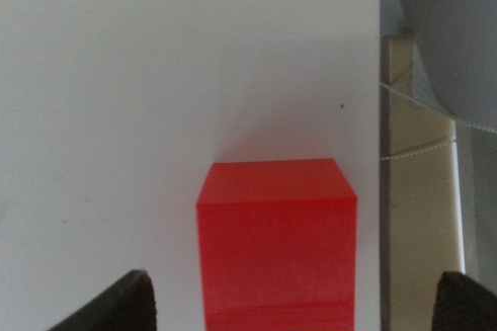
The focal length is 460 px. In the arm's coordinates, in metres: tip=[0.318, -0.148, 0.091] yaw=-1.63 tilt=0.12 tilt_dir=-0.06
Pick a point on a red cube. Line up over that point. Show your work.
Red cube: at (276, 248)
Spot straight below the gripper: (292, 261)
Error right in the image ≈ -0.004 m
Error up in the image ≈ 0.004 m
Image right, in the arm's axes = (cos(yaw), sin(yaw)) = (cos(-1.63), sin(-1.63)) = (-0.059, -0.998)
Image up, in the arm's axes = (-sin(yaw), cos(yaw)) = (0.998, -0.059)
Move = error right × image right + error up × image up = -0.004 × (-0.059, -0.998) + 0.004 × (0.998, -0.059) = (0.004, 0.004) m
Goal = tip + move = (0.318, -0.148) + (0.004, 0.004) = (0.322, -0.144) m
Distance to move = √(0.004² + 0.004²) = 0.006 m
Lined up before moving (within 0.02 m)? 0.006 < 0.02, so yes
